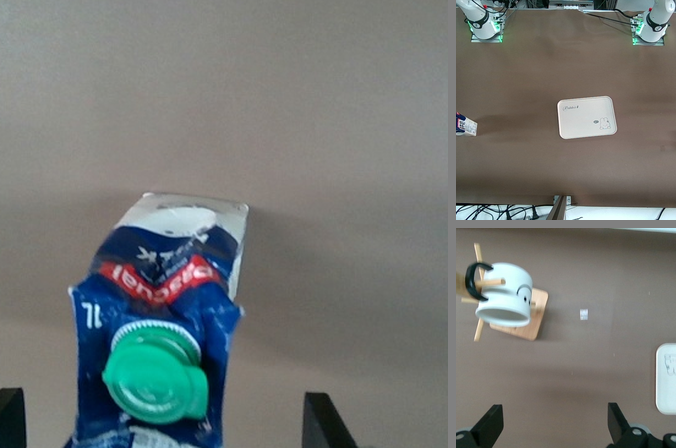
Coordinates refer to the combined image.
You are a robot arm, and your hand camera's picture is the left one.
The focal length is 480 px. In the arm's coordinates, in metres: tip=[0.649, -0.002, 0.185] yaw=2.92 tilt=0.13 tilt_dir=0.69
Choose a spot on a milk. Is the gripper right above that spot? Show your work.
Milk: pixel (158, 339)
Where the gripper would land: (169, 403)
Offset right in the picture ≈ -0.002 m
Offset up in the picture ≈ 0.026 m
Picture right, in the arm's axes = (cos(yaw), sin(yaw)) = (cos(2.92), sin(2.92)) = (-0.976, 0.220)
Picture up, in the arm's axes = (-sin(yaw), cos(yaw)) = (-0.220, -0.976)
Move = offset right * picture right + offset up * picture up = -0.002 * (-0.976, 0.220) + 0.026 * (-0.220, -0.976) = (-0.004, -0.026) m
Goal = tip + move = (0.649, -0.002) + (-0.004, -0.026) = (0.645, -0.028) m
Distance to move = sqrt((-0.004)^2 + (-0.026)^2) = 0.026 m
Lined up (within 0.02 m)? 0.026 >= 0.02, so no
